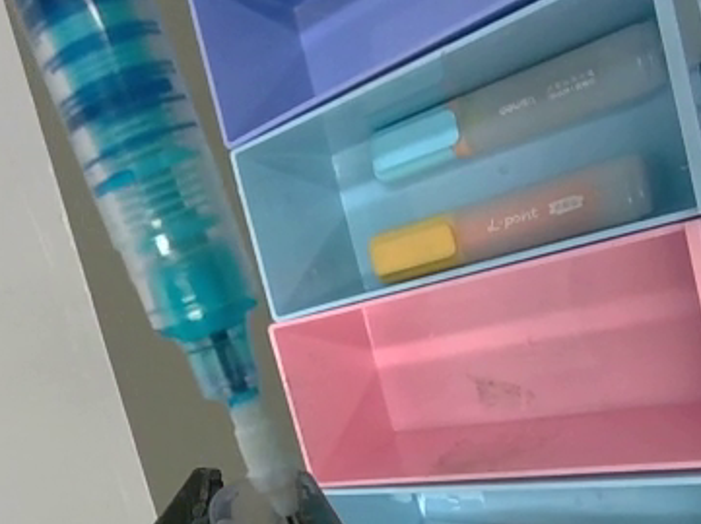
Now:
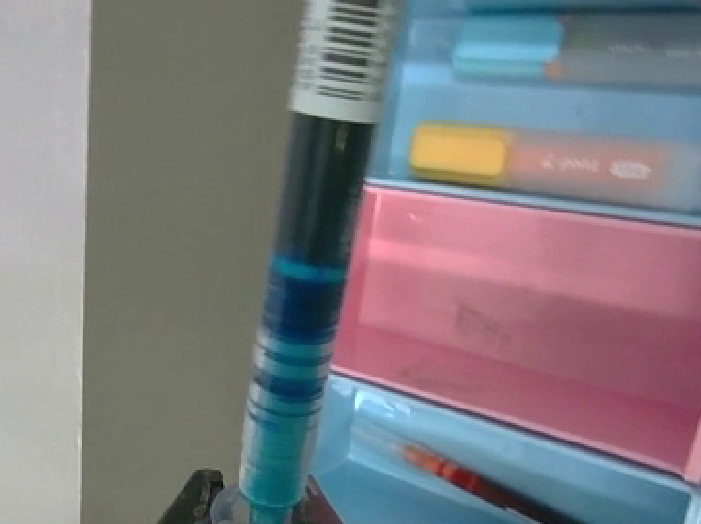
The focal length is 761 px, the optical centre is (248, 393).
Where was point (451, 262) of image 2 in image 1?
[451, 345]
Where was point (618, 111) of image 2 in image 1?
[535, 159]
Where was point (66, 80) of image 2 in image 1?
[74, 315]
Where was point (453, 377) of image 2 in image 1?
[487, 450]
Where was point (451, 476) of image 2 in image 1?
out of view
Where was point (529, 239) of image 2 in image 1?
[509, 298]
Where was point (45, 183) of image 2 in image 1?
[82, 407]
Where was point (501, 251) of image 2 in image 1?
[490, 318]
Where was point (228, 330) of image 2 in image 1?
hidden
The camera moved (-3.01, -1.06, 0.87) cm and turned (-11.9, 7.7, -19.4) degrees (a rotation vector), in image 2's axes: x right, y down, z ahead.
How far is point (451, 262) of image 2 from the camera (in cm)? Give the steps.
Match in image 1: (451, 345)
Lens distortion: small
Without the rotation = (451, 345) rotated by (11.9, -7.7, 19.4) degrees = (381, 243)
Parallax in x = 381 - 451 = -70 px
Pixels from centre = 381 - 248 = 133 px
Depth = (focal length * move right - pixels from centre * move ahead) / parallax = (761 * (-3.01) - 133 * 0.87) / (-70) = (-2290.61 - 115.71) / (-70) = -2406.32 / (-70) = 34.4 cm
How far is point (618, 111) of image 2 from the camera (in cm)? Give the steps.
Match in image 1: (535, 159)
Lens distortion: small
Without the rotation = (535, 159) rotated by (11.9, -7.7, 19.4) degrees = (530, 90)
Parallax in x = 530 - 618 = -88 px
Pixels from centre = 530 - 248 = 282 px
Depth = (focal length * move right - pixels from centre * move ahead) / parallax = (761 * (-3.01) - 282 * 0.87) / (-88) = (-2290.61 - 245.34) / (-88) = -2535.95 / (-88) = 28.8 cm
